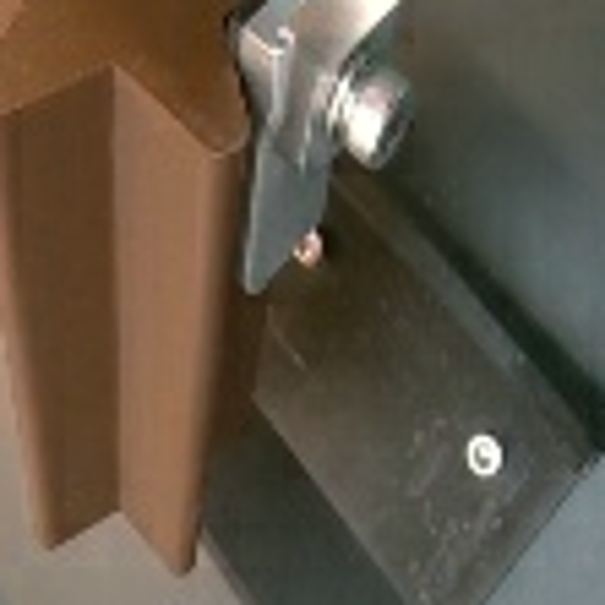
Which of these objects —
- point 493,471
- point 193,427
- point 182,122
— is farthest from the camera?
point 493,471

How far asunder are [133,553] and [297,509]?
0.265ft

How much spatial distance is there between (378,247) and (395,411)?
0.040m

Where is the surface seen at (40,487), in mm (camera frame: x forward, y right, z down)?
(154, -49, 26)

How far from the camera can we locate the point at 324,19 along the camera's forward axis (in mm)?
109

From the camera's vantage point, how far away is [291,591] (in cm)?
27.8

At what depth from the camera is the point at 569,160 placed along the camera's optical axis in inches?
10.87

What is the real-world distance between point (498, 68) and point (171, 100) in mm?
193

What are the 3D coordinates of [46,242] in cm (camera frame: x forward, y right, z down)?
(12.2, -3.8, -0.7)

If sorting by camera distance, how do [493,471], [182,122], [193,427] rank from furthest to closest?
1. [493,471]
2. [193,427]
3. [182,122]

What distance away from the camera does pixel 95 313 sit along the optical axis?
0.136 m

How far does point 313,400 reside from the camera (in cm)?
29.8

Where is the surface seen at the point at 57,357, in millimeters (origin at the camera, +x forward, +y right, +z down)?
(136, -40, 7)

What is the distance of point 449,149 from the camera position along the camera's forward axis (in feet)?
0.949

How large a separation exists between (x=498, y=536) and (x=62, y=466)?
0.538ft

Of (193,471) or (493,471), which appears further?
(493,471)

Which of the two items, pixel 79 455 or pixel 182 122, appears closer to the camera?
pixel 182 122

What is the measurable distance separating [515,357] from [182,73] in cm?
13.1

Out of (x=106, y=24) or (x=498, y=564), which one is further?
(x=498, y=564)

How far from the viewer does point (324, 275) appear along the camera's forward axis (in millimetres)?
297

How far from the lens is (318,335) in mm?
297

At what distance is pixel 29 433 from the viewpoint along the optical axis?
14.4 centimetres

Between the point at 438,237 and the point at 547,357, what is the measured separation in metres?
0.042
